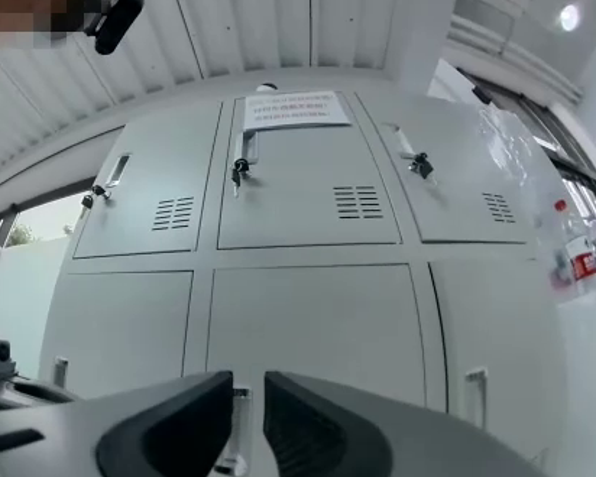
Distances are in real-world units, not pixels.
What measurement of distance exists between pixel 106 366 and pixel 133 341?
59mm

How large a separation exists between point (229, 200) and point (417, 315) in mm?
310

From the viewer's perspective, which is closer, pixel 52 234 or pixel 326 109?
pixel 326 109

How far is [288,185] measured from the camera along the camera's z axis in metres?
0.351

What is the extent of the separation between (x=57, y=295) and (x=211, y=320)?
0.313 metres

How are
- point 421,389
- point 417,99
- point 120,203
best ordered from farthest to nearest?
1. point 417,99
2. point 120,203
3. point 421,389

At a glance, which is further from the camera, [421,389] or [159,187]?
[159,187]

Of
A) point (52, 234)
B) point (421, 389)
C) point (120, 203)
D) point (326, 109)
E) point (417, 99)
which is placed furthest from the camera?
point (52, 234)

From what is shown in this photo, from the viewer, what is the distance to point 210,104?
491 mm

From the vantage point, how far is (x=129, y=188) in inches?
13.71

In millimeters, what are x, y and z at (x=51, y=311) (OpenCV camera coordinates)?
(-419, 115, 214)

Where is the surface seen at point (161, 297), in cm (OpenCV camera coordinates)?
(-18.3, 7.7, 24.9)

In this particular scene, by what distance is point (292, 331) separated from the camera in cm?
24.2

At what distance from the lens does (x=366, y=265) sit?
0.290m

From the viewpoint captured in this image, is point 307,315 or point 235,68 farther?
point 235,68

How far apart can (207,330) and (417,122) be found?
1.929 ft

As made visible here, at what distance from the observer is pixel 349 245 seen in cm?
30.3

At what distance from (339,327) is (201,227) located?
23.6cm

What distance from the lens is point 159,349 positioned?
8.46 inches

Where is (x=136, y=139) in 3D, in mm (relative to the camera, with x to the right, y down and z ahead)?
(-379, -262, 431)

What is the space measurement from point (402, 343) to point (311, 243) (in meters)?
0.170

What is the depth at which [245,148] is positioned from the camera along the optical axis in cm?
39.7

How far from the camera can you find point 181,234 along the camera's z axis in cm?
29.9
